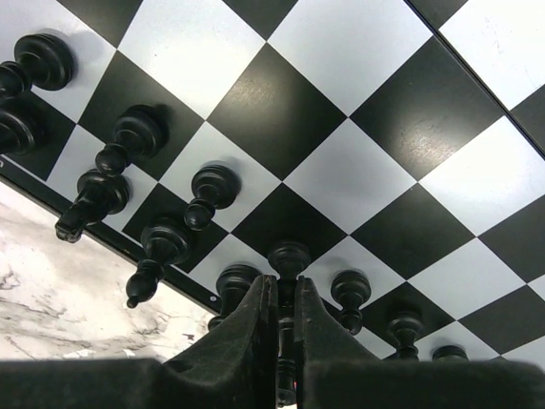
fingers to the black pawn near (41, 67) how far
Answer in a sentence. Distance is 0.10m.
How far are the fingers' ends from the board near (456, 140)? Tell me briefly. Roughly 0.07m.
